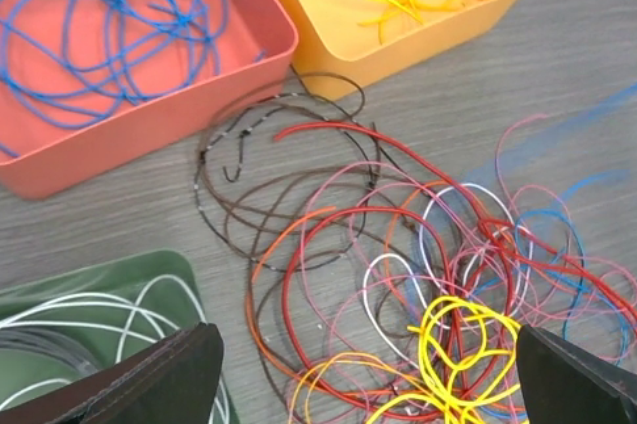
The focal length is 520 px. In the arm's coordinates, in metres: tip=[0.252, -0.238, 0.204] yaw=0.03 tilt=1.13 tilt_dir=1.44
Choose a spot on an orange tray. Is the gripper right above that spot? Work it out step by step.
Orange tray: at (58, 159)
Where the gripper would land: (273, 371)
Gap right in the image ≈ -0.121 m
Gap up in the image ≈ 0.104 m
Image right, in the arm's axes = (cos(yaw), sin(yaw)) = (cos(0.03), sin(0.03)) = (1.000, 0.030)
Image up, in the arm's axes = (-sin(yaw), cos(yaw)) = (-0.030, 1.000)
Move = gap right × image right + gap up × image up = -0.121 × (1.000, 0.030) + 0.104 × (-0.030, 1.000) = (-0.124, 0.100) m
New position = tip + move = (0.252, -0.238) + (-0.124, 0.100) = (0.128, -0.138) m
Distance to move = √((-0.124)² + 0.100²) = 0.159 m
Lined up (within 0.02 m)? 0.159 ≥ 0.02, so no
